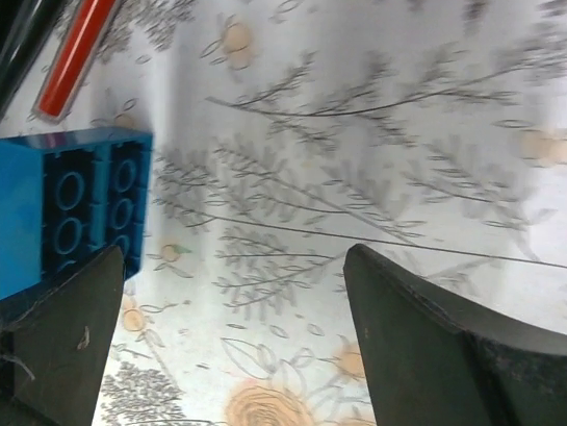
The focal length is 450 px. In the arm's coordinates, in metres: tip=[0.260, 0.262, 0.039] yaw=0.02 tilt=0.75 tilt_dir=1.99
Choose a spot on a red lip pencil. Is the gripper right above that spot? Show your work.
Red lip pencil: pixel (86, 28)
Where the gripper would land: (263, 230)
Error right in the picture ≈ -0.068 m
Error up in the picture ≈ 0.080 m
Picture right, in the arm's axes = (cos(yaw), sin(yaw)) = (cos(0.02), sin(0.02)) = (1.000, 0.020)
Picture up, in the arm's axes = (-sin(yaw), cos(yaw)) = (-0.020, 1.000)
Move = error right × picture right + error up × picture up = -0.068 × (1.000, 0.020) + 0.080 × (-0.020, 1.000) = (-0.070, 0.079) m
New position = tip + move = (0.260, 0.262) + (-0.070, 0.079) = (0.190, 0.341) m
Length of the move = √((-0.070)² + 0.079²) = 0.106 m
Lined up (within 0.02 m)? 0.106 ≥ 0.02, so no
